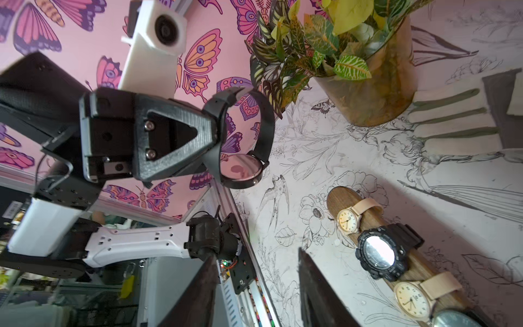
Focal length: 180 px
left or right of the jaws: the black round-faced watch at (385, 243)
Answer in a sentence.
In this image, the black round-faced watch at (385, 243) sits on the gripper's right.
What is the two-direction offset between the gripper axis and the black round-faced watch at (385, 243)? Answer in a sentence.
To center the black round-faced watch at (385, 243) on the tool axis, the gripper moves 15.0cm to the right and 9.0cm down.
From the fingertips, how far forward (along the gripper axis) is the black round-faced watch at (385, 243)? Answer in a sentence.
The remaining forward travel before the fingers are even with the black round-faced watch at (385, 243) is 9.1cm.
